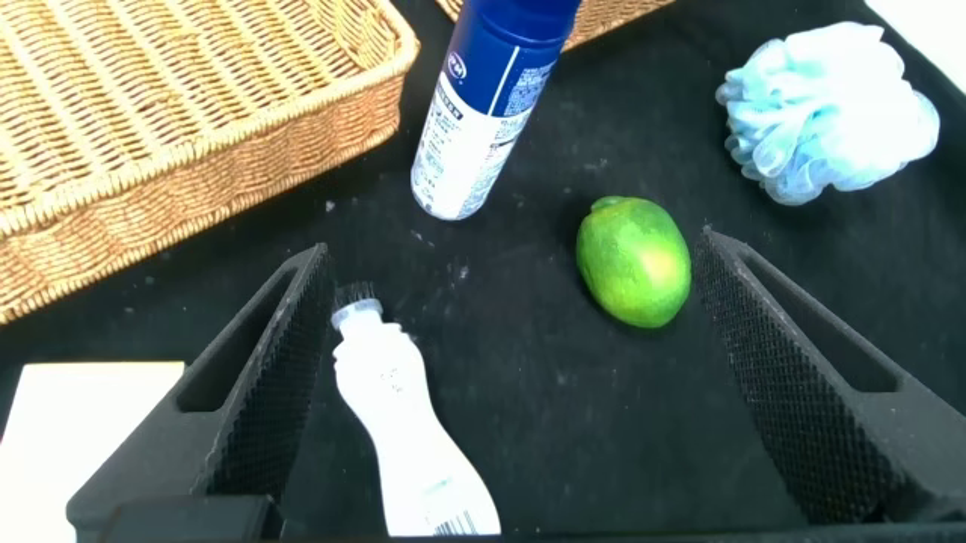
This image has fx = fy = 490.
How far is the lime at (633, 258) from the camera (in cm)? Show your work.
Actual span ≈ 7.5 cm
Endpoints: (633, 198), (633, 325)
Span in the image = 325 - 198 = 127 px
Distance from the camera = focal length · actual span / span in the image = 490 · 7.5 / 127 = 28.9 cm
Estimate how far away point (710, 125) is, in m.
0.420
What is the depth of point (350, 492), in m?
0.237
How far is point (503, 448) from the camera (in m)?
0.265
